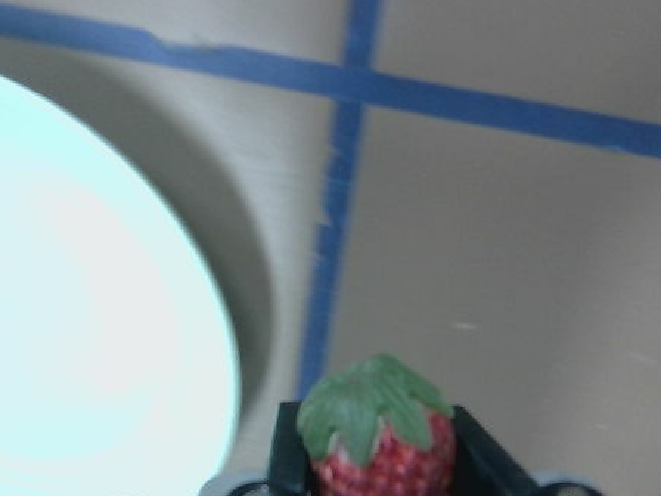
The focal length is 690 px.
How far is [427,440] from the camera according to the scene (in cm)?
12.6

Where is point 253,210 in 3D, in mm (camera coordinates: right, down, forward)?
(-26, -12, 230)

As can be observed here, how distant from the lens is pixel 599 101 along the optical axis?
0.202 metres

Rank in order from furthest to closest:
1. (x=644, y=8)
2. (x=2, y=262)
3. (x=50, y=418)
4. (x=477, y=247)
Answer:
1. (x=50, y=418)
2. (x=2, y=262)
3. (x=477, y=247)
4. (x=644, y=8)

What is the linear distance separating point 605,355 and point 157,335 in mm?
157

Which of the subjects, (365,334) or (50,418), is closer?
(365,334)

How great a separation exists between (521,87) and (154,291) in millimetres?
137

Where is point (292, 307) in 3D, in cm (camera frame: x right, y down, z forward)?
(-1.3, 2.1, 24.3)

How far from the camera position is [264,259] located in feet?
0.777

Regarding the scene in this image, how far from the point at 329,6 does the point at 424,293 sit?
0.316 ft

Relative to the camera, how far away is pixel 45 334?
10.12 inches

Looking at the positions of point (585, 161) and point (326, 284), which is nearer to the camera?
point (585, 161)

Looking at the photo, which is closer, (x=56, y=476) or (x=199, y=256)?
(x=199, y=256)

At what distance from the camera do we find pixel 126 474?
0.269m

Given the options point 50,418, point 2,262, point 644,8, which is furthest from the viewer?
point 50,418

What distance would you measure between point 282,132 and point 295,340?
7.6 centimetres

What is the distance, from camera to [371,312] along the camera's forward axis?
0.786ft

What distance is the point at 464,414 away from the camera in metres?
0.146

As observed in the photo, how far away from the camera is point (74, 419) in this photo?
270mm

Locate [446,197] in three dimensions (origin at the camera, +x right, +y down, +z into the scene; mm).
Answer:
(37, -16, 220)

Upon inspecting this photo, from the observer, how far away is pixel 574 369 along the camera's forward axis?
0.237 metres

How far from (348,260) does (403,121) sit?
5.0cm
